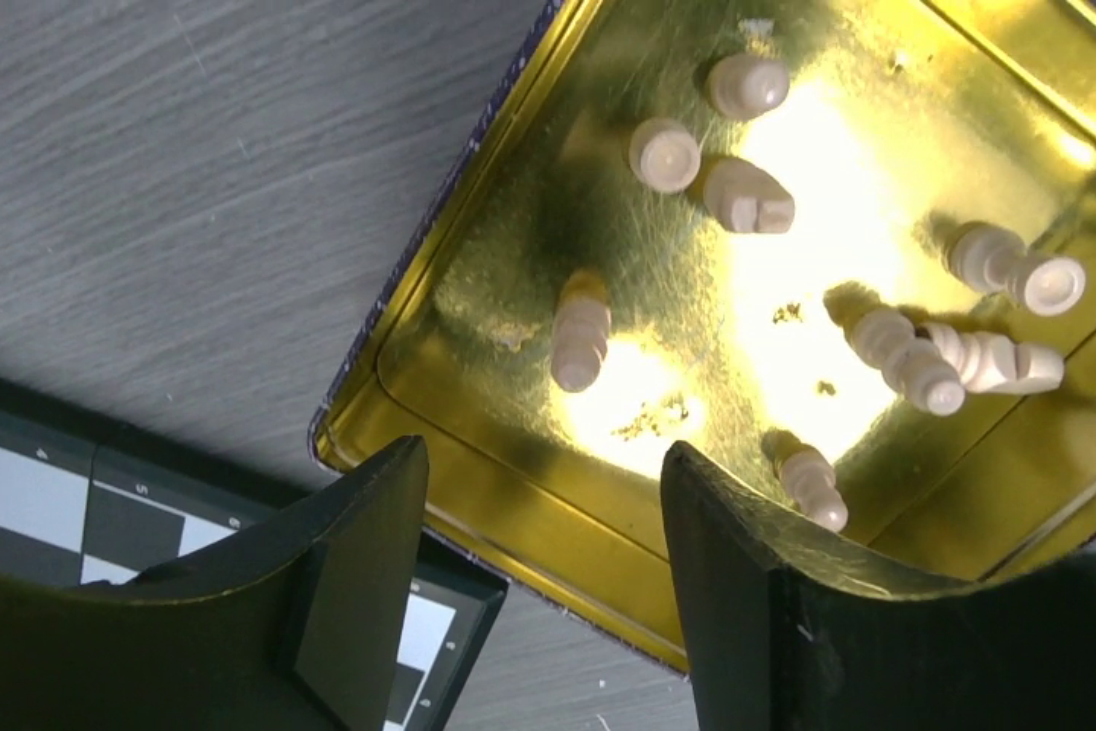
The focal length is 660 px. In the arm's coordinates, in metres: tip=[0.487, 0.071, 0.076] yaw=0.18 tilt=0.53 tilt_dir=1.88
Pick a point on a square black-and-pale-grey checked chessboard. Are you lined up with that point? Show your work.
Square black-and-pale-grey checked chessboard: at (46, 526)
Spot straight below the gripper: (555, 370)
Gap right in the image ~ -0.174 m
Gap up in the image ~ -0.057 m
Image right, in the arm's axes = (cos(yaw), sin(yaw)) = (cos(0.18), sin(0.18)) = (0.984, 0.179)
Image up, in the arm's axes = (-sin(yaw), cos(yaw)) = (-0.179, 0.984)
Move = gap right * image right + gap up * image up = -0.174 * (0.984, 0.179) + (-0.057) * (-0.179, 0.984) = (-0.161, -0.087) m
New position = tip + move = (0.487, 0.071) + (-0.161, -0.087) = (0.326, -0.016) m
Distance to move = sqrt((-0.161)**2 + (-0.087)**2) = 0.183 m
Lined up (within 0.02 m)? 0.183 >= 0.02, so no
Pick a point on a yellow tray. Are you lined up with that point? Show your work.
Yellow tray: at (993, 113)
Spot straight below the gripper: (555, 370)
Gap right in the image ~ 0.111 m
Gap up in the image ~ 0.073 m
Image right, in the arm's axes = (cos(yaw), sin(yaw)) = (cos(0.18), sin(0.18)) = (0.984, 0.179)
Image up, in the arm's axes = (-sin(yaw), cos(yaw)) = (-0.179, 0.984)
Move = gap right * image right + gap up * image up = 0.111 * (0.984, 0.179) + 0.073 * (-0.179, 0.984) = (0.096, 0.092) m
New position = tip + move = (0.487, 0.071) + (0.096, 0.092) = (0.583, 0.163) m
Distance to move = sqrt(0.096**2 + 0.092**2) = 0.133 m
Lined up (within 0.02 m)? 0.133 >= 0.02, so no
